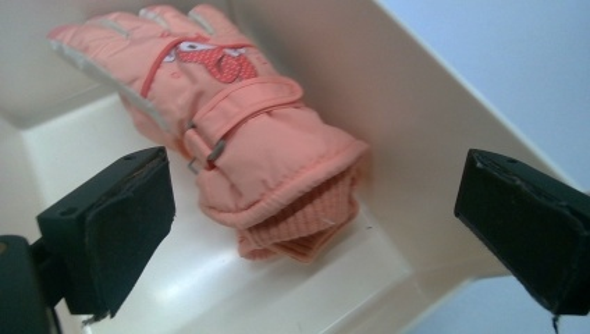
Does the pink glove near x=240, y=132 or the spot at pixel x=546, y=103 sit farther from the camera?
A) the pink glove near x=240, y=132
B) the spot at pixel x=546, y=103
B
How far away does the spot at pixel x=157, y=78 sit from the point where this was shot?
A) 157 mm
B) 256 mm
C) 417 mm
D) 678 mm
A
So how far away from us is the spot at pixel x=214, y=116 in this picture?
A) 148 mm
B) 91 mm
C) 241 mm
A
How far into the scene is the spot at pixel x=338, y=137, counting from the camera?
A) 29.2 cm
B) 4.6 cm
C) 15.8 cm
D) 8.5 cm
C
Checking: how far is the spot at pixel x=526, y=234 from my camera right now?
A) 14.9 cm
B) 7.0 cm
B
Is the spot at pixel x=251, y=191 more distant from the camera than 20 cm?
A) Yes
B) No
B
